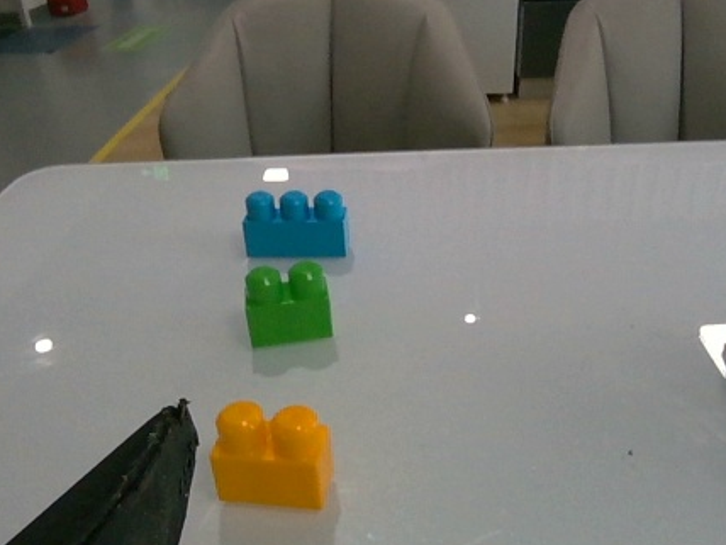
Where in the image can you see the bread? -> I can't find the bread in this picture.
